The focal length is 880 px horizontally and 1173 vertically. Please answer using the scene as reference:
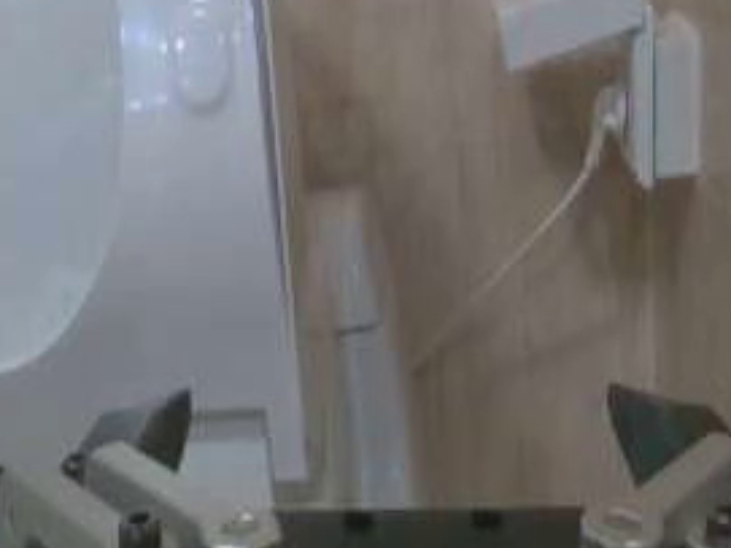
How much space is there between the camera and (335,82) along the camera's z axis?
859 mm

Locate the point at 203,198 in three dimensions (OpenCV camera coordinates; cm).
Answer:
(-9.0, -3.2, 47.8)

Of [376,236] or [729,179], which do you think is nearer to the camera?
[729,179]

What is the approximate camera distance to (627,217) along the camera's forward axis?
0.84 metres

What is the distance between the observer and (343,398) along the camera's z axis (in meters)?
0.71

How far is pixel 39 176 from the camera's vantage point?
570 millimetres

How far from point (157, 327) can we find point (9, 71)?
18.9 cm

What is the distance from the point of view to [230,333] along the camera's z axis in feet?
1.60

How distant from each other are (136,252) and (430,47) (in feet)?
1.41

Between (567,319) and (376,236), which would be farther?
(567,319)

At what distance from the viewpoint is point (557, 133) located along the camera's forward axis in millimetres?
835

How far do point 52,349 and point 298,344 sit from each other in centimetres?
14.1

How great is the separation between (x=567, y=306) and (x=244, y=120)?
0.48 meters

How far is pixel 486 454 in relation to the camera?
908mm

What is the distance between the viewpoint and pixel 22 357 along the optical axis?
0.51 meters

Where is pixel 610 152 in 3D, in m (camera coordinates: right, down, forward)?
(0.234, -0.089, 0.825)

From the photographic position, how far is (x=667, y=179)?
0.76 m

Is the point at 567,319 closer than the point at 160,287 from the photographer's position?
No

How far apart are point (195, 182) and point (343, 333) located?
24.0 centimetres

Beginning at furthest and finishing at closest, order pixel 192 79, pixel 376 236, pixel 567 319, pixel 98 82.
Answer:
1. pixel 567 319
2. pixel 376 236
3. pixel 98 82
4. pixel 192 79

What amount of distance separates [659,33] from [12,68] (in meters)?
0.48

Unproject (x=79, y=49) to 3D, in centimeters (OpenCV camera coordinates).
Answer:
(-18.8, -11.1, 56.1)

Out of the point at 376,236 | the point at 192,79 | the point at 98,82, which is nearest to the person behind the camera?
the point at 192,79
